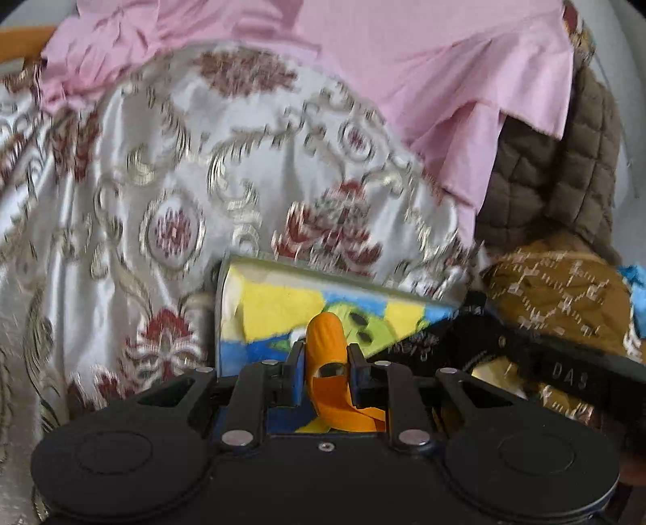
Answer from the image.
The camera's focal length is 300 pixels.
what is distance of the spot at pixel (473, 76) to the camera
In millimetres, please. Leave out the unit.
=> 553
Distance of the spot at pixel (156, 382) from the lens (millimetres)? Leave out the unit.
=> 174
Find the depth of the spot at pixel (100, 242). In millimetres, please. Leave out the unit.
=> 183
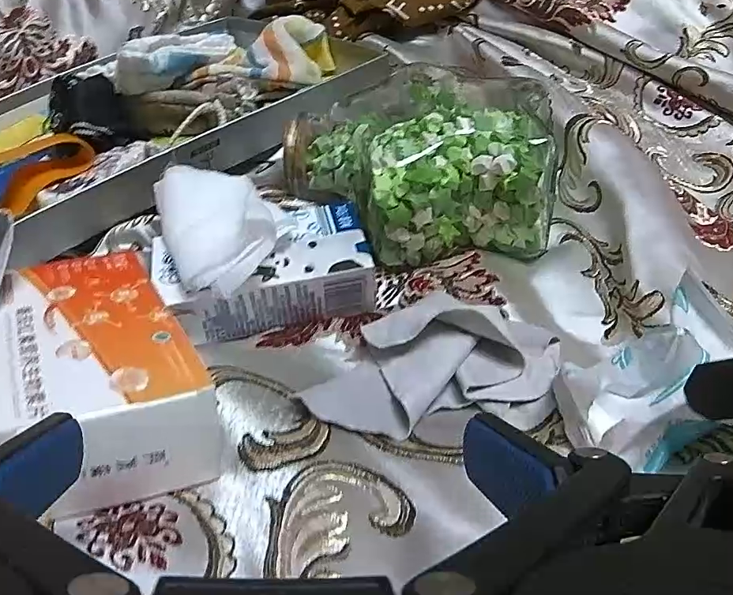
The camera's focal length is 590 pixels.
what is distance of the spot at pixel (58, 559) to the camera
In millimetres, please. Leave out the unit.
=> 60
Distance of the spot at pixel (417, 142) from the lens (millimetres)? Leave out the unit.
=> 325
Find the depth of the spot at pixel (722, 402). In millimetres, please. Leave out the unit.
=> 150
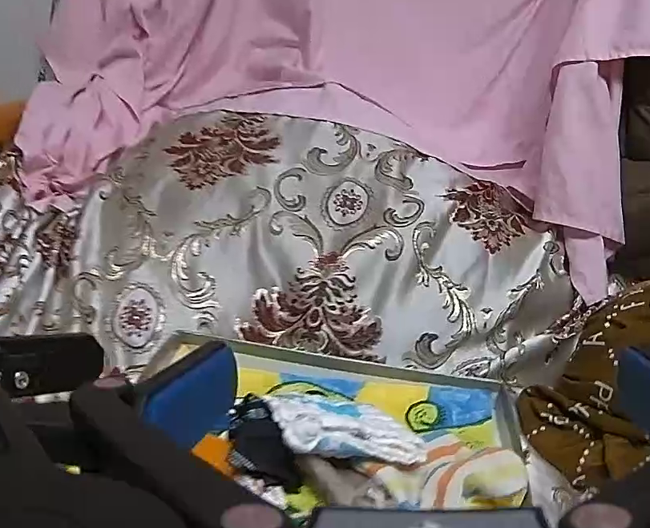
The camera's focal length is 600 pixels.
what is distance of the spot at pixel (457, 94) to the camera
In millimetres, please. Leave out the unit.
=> 1012
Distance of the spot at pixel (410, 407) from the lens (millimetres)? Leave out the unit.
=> 586
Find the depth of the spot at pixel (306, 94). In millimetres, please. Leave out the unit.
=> 874
